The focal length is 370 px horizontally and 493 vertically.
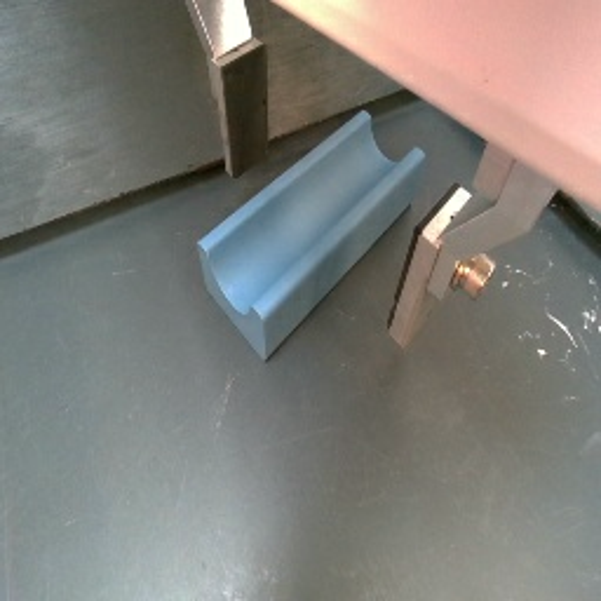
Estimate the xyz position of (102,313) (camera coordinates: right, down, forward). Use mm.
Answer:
(-80, 3, 152)

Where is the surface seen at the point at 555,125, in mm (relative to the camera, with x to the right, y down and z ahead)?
(40, -20, 56)

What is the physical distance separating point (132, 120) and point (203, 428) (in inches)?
4.47

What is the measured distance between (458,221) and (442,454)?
0.065 meters

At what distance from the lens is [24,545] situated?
11.2 centimetres

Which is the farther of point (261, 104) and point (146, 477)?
point (261, 104)

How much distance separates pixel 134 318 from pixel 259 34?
122 millimetres

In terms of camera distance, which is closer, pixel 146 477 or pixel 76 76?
pixel 146 477

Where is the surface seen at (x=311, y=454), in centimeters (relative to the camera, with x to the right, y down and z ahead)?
(0.6, 3.9, 12.7)

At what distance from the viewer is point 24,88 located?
0.155 m

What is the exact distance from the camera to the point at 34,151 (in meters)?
0.159

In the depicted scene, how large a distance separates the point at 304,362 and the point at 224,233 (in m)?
0.049

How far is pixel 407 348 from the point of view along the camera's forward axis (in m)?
0.147

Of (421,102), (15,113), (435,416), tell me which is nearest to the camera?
(435,416)

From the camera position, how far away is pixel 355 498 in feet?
0.395

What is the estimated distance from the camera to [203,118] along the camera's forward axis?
18.1cm

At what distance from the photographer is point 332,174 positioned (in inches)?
6.70

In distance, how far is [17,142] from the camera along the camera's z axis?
0.157 meters

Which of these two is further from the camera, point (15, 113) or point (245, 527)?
point (15, 113)

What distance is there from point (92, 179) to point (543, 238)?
0.705 ft

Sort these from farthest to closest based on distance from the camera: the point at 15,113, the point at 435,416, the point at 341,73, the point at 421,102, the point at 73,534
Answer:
1. the point at 421,102
2. the point at 341,73
3. the point at 15,113
4. the point at 435,416
5. the point at 73,534

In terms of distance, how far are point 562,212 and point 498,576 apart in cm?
14.0

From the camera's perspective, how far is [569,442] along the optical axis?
13.0 centimetres
